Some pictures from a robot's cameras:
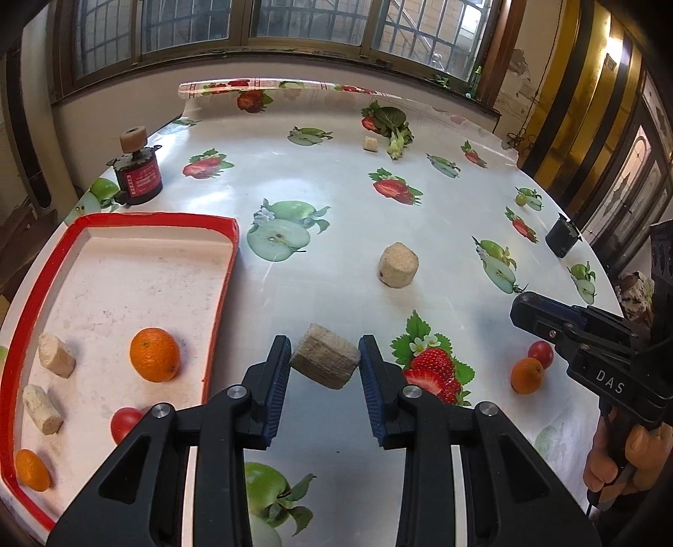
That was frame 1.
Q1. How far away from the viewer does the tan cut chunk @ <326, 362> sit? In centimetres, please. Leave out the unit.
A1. 10.5

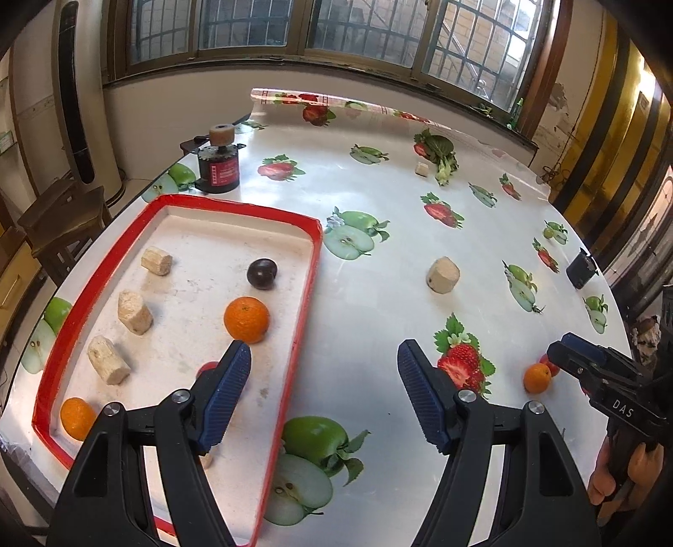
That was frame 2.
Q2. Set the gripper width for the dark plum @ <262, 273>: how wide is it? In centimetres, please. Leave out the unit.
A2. 2.6

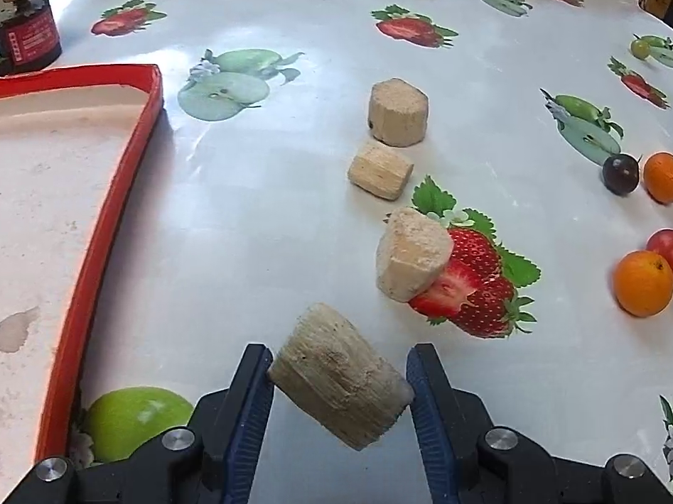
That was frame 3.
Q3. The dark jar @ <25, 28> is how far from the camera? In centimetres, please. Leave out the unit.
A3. 25.4

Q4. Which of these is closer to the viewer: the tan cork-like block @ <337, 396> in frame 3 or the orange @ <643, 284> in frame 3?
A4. tan cork-like block

